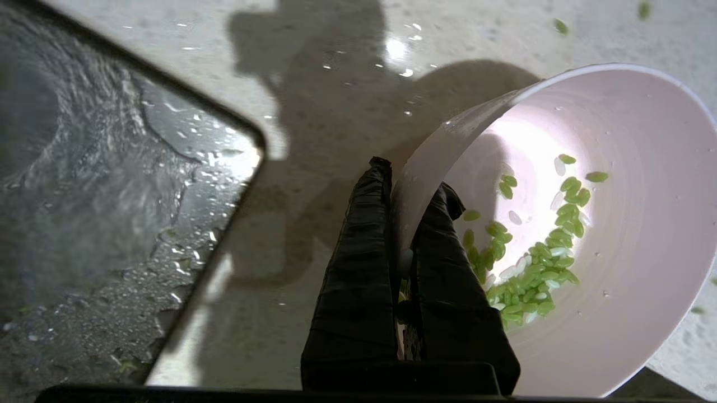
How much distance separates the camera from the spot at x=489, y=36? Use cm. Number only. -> 19.0
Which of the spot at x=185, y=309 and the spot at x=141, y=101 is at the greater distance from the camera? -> spot at x=185, y=309
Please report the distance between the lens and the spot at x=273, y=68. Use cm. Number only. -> 17.3
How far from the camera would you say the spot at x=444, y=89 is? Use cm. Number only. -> 19.1
